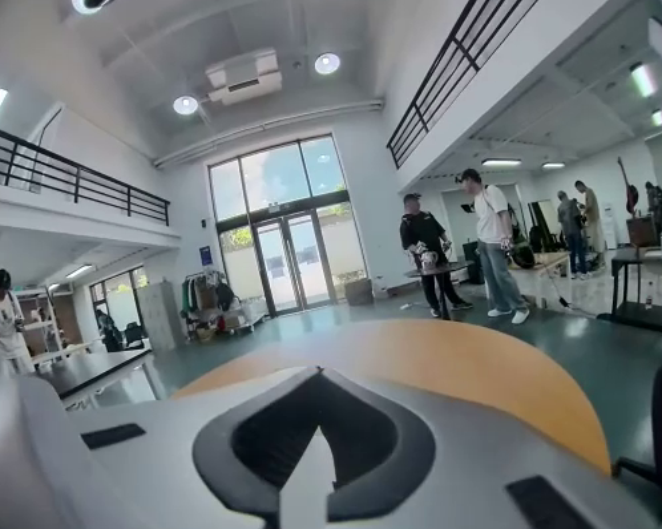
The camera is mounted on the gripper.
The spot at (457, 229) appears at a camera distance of 4.3 m.
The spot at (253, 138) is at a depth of 4.1 m.
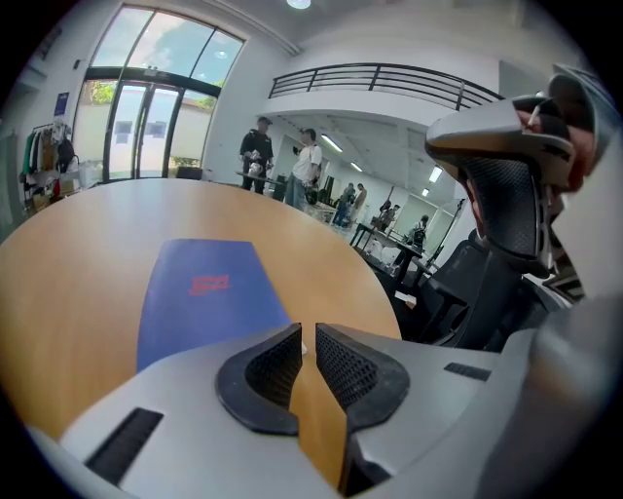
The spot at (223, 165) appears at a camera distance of 3.1 m.
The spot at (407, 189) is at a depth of 5.0 m.
